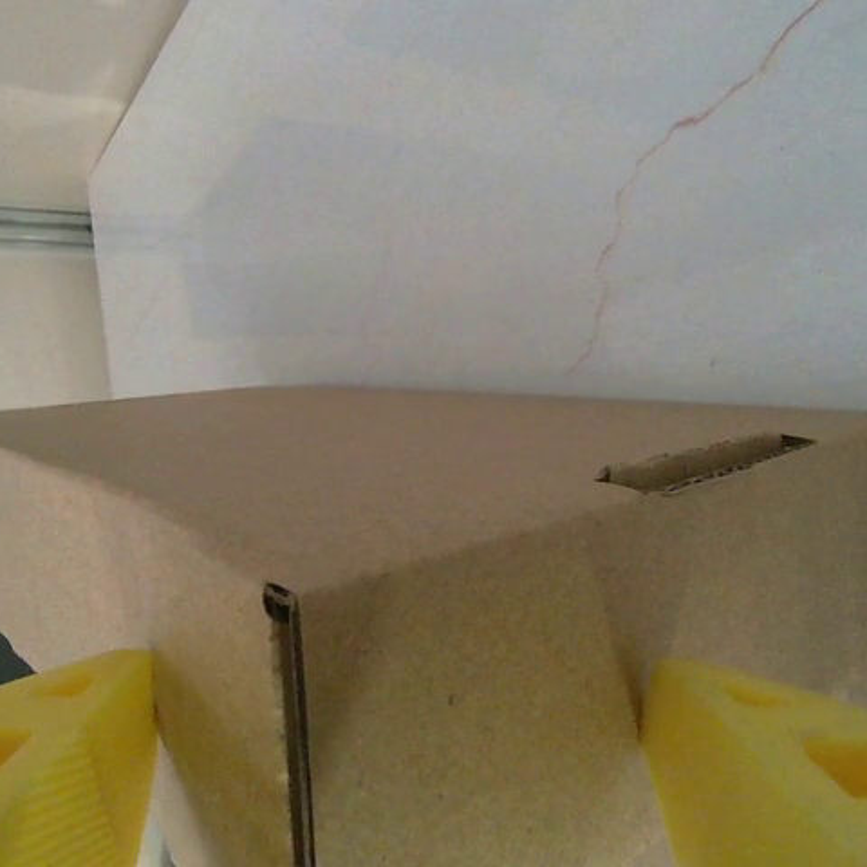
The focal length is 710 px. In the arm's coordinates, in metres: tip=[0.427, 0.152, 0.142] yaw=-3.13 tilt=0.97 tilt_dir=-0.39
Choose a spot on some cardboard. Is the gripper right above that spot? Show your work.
Cardboard: at (394, 596)
Going straight down, the gripper lands at: (411, 687)
Gap right in the image: about 0.016 m, ignoring height (the point only appears left of the landing spot because of the viewpoint)
Gap up in the image: about 0.021 m
Image right, in the arm's axes = (cos(yaw), sin(yaw)) = (cos(-3.13), sin(-3.13)) = (-1.000, -0.012)
Image up, in the arm's axes = (-sin(yaw), cos(yaw)) = (0.012, -1.000)
Move = gap right * image right + gap up * image up = 0.016 * (-1.000, -0.012) + 0.021 * (0.012, -1.000) = (-0.016, -0.021) m
Goal = tip + move = (0.427, 0.152) + (-0.016, -0.021) = (0.411, 0.131) m
Length of the move = sqrt((-0.016)^2 + (-0.021)^2) = 0.026 m
Lined up (within 0.02 m)? 0.026 >= 0.02, so no
